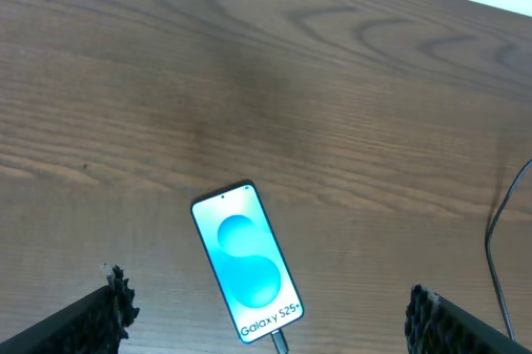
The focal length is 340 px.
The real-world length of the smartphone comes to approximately 16.2 centimeters.
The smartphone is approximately 7.4 centimeters in width.
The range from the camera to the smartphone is 36.5 centimeters.
